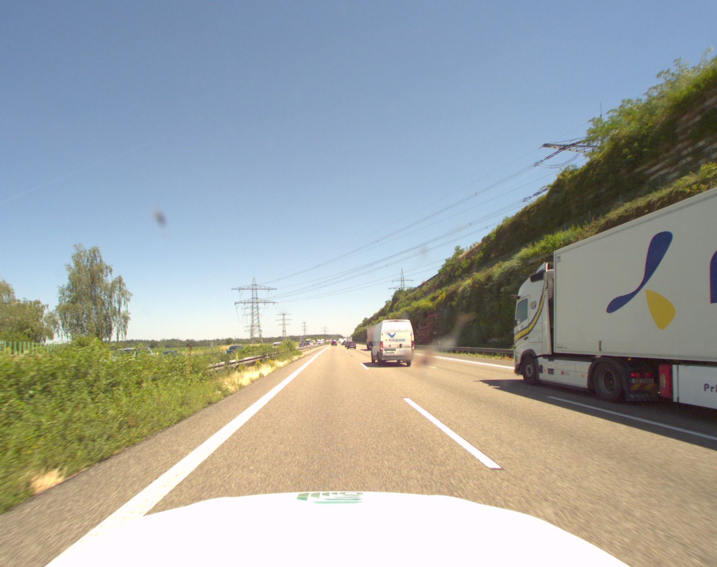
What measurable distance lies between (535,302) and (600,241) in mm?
3596

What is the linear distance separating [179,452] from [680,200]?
9.73 meters

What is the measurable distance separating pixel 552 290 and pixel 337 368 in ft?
41.9

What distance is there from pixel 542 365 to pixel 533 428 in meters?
6.79

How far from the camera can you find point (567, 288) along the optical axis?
11.9m

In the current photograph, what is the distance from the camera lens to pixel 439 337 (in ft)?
204

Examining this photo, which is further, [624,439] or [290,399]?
[290,399]

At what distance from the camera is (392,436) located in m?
6.19

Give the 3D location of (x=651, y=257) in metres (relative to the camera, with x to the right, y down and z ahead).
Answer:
(5.92, -0.45, 8.99)

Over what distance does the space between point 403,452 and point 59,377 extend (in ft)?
18.0

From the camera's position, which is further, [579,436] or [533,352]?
[533,352]

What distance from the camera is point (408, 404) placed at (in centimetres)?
943

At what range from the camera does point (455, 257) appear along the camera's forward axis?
267ft

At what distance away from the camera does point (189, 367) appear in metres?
10.1

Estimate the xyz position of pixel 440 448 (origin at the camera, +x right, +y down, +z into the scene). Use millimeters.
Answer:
(1111, 2240, 5451)

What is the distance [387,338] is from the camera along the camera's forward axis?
22.6 meters

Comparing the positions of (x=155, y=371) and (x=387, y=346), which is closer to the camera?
(x=155, y=371)

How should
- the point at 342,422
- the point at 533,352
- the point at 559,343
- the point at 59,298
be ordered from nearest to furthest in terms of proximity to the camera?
the point at 342,422, the point at 559,343, the point at 533,352, the point at 59,298

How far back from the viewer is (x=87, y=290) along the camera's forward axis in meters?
48.8

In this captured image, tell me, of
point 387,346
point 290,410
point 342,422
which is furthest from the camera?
point 387,346

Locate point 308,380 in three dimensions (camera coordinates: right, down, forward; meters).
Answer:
(-2.00, 3.78, 15.59)

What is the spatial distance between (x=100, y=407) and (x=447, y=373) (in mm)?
14641

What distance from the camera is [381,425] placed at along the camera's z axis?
23.1ft
